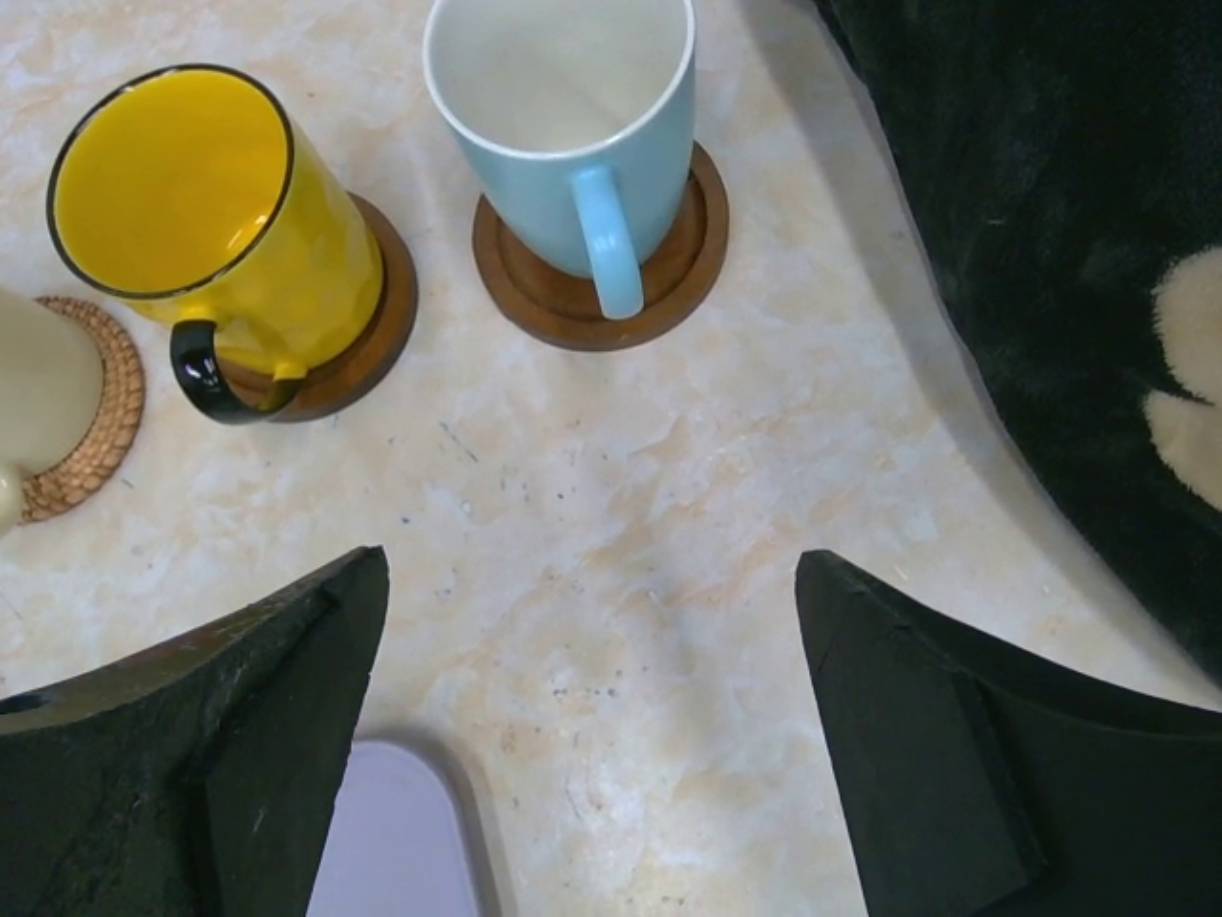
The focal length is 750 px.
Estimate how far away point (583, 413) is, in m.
0.31
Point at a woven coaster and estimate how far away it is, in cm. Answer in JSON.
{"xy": [65, 486], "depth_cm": 32.6}
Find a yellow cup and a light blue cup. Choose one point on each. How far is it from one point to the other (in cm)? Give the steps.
Yellow cup: at (197, 209), depth: about 29.8 cm
Light blue cup: at (566, 96), depth: about 28.3 cm
Gap across the image: about 15.4 cm
Depth gap = 29.8 - 28.3 = 1.5 cm
Straight-line distance = sqrt(gap across the image^2 + depth gap^2) = sqrt(15.4^2 + 1.5^2) = 15.5 cm
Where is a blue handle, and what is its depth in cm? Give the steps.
Location: (600, 211)
Opposite edges: (590, 168), (627, 318)
Size in pixels = sqrt((627 - 590)^2 + (318 - 168)^2) = 154 px
Physical size: about 4.4 cm
Depth = focal length * physical size / size in pixels = 750 * 4.4 / 154 = 21.4 cm
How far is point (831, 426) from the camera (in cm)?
29.5
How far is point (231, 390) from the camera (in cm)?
24.4
